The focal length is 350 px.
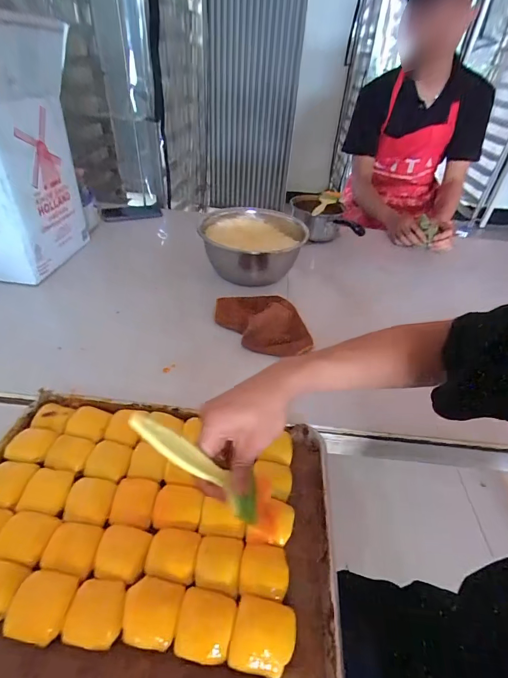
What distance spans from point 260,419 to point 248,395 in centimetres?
2.5

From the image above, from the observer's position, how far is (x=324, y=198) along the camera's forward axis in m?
1.015

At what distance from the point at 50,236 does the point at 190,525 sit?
0.648m

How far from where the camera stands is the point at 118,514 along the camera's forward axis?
1.272ft

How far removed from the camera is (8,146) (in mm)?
598

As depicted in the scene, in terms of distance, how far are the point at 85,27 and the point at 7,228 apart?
1020 millimetres

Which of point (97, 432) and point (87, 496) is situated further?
point (97, 432)

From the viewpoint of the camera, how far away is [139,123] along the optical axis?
3.176 ft

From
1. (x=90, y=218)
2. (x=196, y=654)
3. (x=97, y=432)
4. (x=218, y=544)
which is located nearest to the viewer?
(x=196, y=654)

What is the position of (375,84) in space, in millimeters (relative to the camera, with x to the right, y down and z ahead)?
(408, -851, 1183)

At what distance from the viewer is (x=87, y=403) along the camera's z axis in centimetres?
48.9

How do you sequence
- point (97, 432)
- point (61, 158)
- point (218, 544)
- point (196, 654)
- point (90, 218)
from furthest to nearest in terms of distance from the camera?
point (90, 218)
point (61, 158)
point (97, 432)
point (218, 544)
point (196, 654)

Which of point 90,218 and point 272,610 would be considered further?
point 90,218

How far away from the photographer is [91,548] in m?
0.357

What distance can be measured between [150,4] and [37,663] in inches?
45.39

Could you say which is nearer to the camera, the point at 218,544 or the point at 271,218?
the point at 218,544

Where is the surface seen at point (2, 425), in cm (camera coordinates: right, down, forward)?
(-35.4, 12.1, 49.6)

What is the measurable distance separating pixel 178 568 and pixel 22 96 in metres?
0.761

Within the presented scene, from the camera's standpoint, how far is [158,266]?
922 mm

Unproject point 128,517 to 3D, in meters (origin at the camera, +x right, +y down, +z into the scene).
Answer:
(-0.137, 0.195, 0.385)

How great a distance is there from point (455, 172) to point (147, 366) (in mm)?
1170

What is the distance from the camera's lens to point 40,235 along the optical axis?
70.8cm

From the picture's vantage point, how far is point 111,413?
19.33 inches
